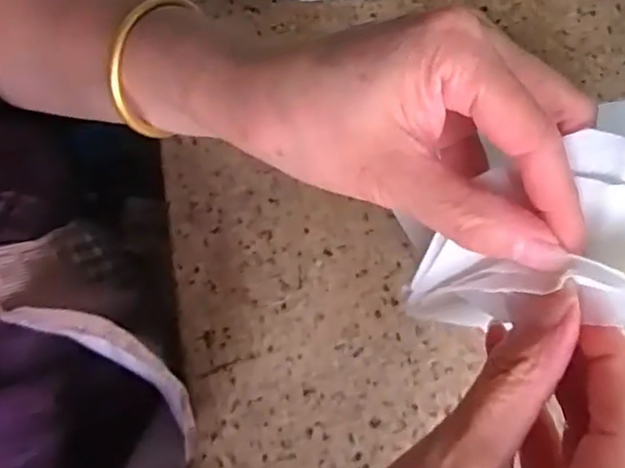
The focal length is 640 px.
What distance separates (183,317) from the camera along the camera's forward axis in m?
0.340

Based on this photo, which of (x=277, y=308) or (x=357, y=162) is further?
(x=277, y=308)

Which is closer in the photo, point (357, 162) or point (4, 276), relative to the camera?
point (357, 162)

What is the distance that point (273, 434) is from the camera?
322 mm

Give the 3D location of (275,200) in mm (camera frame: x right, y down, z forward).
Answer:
(-18, -20, 346)

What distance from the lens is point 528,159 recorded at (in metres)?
0.175

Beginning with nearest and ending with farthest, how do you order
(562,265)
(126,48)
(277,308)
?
(562,265) → (126,48) → (277,308)

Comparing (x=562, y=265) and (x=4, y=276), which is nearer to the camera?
(x=562, y=265)

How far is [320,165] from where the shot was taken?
0.634 feet

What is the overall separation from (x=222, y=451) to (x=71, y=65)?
0.186m

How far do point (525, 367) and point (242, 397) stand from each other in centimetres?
17.7

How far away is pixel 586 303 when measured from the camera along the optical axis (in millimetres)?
179

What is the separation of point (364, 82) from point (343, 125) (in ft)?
0.047

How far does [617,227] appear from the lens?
0.185 metres

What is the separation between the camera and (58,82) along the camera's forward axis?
0.933ft

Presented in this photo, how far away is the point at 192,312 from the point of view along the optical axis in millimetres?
340

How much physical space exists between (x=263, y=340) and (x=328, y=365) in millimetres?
34

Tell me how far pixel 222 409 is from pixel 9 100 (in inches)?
6.99

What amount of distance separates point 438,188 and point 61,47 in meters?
0.179

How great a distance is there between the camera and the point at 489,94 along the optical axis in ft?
0.560

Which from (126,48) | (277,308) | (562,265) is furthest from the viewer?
(277,308)

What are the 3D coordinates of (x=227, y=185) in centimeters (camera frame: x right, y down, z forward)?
(-4.4, -2.8, 35.1)

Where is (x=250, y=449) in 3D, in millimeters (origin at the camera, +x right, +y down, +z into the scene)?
(-26, 94, 322)
